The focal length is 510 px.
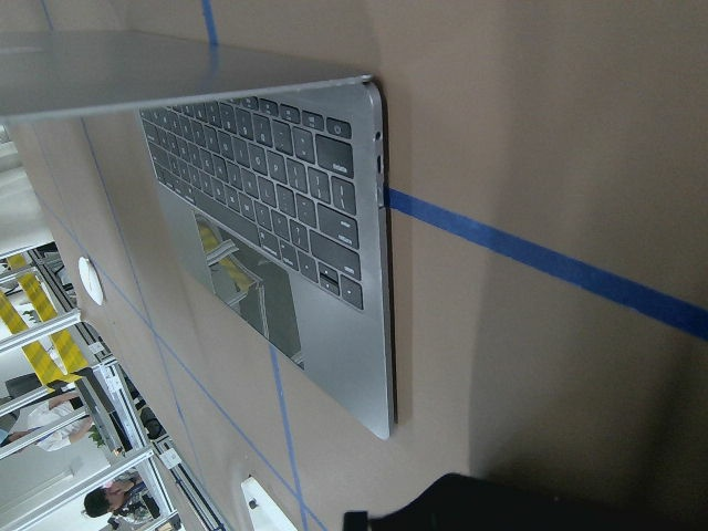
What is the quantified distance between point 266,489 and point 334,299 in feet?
1.435

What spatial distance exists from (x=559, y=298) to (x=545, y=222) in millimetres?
28

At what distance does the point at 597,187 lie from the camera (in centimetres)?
15.5

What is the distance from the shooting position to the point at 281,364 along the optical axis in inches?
16.49

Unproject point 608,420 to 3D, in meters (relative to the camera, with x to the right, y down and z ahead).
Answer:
(0.093, 0.057, 0.185)

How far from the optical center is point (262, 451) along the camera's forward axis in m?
0.573

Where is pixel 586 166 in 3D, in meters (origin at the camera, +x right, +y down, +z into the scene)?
(0.071, -0.030, 0.155)

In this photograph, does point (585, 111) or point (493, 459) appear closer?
point (585, 111)

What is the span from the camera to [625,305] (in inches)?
6.39

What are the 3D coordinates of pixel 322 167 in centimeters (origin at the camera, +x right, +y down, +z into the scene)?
(-1.5, -4.7, 24.7)

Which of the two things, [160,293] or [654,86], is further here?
[160,293]

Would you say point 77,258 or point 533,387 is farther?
point 77,258

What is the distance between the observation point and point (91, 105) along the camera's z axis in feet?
0.455

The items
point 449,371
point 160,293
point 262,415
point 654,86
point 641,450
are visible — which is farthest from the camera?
point 160,293

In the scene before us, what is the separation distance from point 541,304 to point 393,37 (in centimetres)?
11.4

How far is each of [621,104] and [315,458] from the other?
1.270 feet

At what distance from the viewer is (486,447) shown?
0.815 ft

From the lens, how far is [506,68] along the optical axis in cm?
16.3

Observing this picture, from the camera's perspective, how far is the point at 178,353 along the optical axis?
2.318 ft

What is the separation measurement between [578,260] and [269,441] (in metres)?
0.441

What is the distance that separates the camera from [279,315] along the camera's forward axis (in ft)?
1.181

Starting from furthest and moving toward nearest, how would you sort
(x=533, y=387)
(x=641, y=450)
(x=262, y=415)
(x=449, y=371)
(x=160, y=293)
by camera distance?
(x=160, y=293)
(x=262, y=415)
(x=449, y=371)
(x=533, y=387)
(x=641, y=450)

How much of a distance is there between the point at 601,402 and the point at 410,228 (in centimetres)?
10.2
